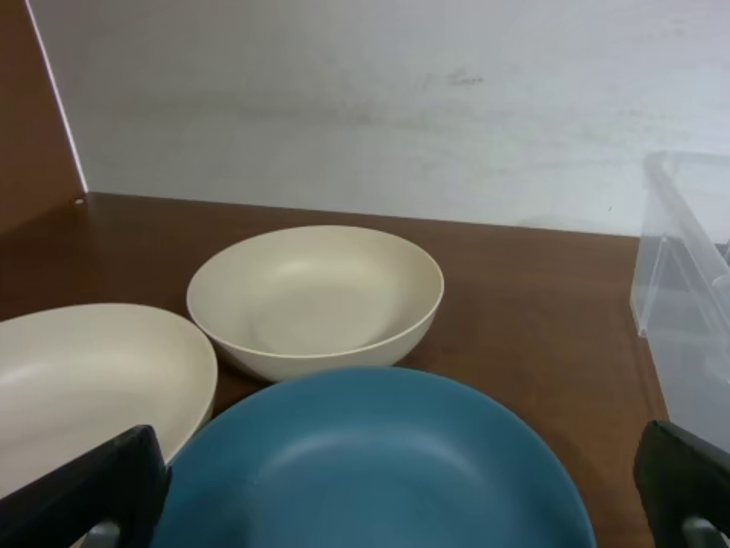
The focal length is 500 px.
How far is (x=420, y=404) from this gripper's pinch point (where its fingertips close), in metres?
0.206

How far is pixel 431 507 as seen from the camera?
0.872 feet

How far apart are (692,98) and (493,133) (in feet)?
0.692

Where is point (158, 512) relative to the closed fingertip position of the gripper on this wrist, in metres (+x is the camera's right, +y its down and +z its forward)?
(-0.047, 0.012, 0.003)

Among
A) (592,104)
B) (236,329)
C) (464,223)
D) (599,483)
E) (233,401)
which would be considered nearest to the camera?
(599,483)

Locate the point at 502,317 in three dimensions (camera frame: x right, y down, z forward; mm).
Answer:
(124, 39, 436)

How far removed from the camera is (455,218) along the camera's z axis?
62.1 centimetres

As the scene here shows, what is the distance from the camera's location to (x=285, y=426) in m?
0.291

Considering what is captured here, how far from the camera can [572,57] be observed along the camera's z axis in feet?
1.648

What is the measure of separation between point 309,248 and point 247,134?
0.753 feet

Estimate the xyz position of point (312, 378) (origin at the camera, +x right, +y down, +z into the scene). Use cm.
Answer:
(-3.0, 6.2, 29.6)

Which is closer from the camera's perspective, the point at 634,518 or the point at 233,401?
the point at 634,518

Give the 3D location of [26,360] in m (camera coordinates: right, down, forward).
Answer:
(-0.233, 0.059, 0.358)

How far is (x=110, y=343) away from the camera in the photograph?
1.213ft

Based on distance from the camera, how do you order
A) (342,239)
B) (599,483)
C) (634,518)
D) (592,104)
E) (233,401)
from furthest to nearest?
1. (592,104)
2. (342,239)
3. (233,401)
4. (599,483)
5. (634,518)

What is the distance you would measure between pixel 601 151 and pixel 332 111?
1.037 ft

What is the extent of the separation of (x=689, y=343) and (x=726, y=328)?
0.084 m

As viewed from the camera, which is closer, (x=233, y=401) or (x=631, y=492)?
(x=631, y=492)

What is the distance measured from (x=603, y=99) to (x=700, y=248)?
326 millimetres

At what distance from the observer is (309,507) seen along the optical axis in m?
0.270

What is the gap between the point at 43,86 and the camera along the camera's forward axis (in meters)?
0.649

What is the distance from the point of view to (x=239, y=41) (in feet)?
1.900

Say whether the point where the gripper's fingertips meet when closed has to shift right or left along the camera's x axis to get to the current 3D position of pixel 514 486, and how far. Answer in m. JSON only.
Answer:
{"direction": "right", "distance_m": 0.072}

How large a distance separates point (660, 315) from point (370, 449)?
0.770 ft

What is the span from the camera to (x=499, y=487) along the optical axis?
0.260 m

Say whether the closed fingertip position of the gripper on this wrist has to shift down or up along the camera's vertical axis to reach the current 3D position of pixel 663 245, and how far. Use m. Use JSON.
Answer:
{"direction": "up", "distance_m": 0.054}

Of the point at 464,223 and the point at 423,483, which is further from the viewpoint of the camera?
the point at 464,223
